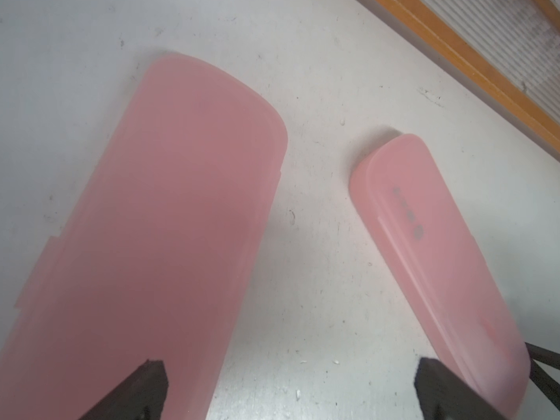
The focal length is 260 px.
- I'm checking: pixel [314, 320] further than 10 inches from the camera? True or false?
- False
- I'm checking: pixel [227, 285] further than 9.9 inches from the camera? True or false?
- False
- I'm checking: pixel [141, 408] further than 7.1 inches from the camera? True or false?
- False
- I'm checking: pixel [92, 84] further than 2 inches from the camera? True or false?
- True
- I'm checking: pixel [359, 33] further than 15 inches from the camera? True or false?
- False
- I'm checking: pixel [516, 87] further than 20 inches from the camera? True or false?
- False
